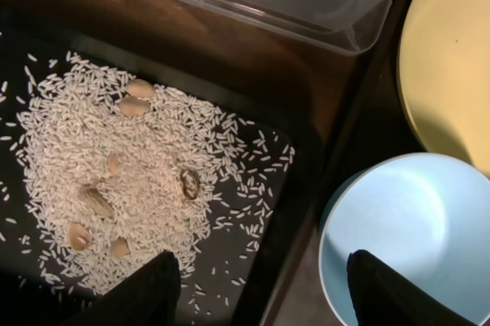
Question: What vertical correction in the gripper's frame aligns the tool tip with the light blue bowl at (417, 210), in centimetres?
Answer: 5.6 centimetres down

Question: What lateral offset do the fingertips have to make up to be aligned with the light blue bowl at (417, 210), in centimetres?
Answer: 11.5 centimetres to the right

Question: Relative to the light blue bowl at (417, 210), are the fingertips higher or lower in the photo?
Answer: lower

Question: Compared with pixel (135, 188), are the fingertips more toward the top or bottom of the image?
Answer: bottom

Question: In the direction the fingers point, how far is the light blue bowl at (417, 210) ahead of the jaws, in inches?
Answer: 4.3 inches

